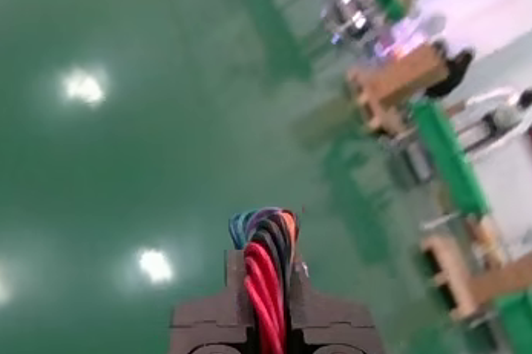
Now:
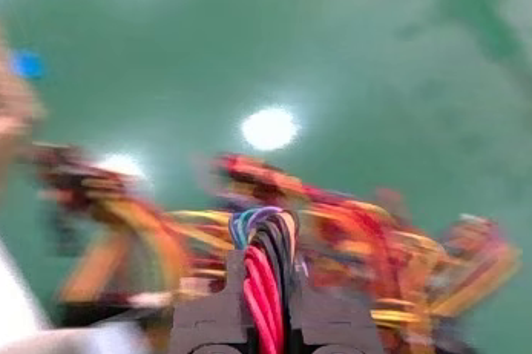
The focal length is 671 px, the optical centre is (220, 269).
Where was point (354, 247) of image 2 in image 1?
out of view
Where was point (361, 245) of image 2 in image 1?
out of view
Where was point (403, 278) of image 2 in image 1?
out of view
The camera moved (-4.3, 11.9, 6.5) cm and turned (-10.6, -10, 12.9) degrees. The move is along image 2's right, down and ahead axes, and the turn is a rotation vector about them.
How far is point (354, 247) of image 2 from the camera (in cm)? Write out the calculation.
Same point in image 1: out of view, so can't triangulate
Depth by eye ≈ 37.5 cm
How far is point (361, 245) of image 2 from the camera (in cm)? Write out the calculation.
Same point in image 1: out of view, so can't triangulate
Depth by eye ≈ 37.8 cm
